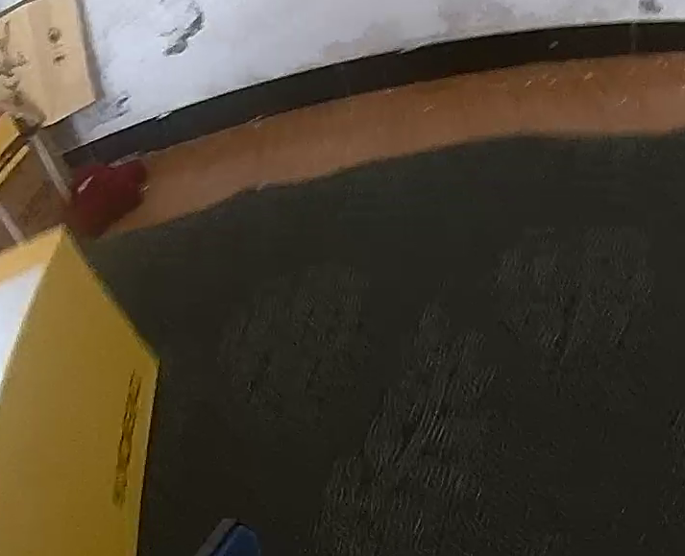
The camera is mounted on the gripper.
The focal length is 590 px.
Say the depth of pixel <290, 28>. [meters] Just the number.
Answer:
1.437
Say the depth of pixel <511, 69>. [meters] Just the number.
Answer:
1.462
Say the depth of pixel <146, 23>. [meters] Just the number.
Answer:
1.416
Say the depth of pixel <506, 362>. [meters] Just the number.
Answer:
0.272
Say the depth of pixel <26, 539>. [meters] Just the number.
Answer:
0.182
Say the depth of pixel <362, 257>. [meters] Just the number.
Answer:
0.358
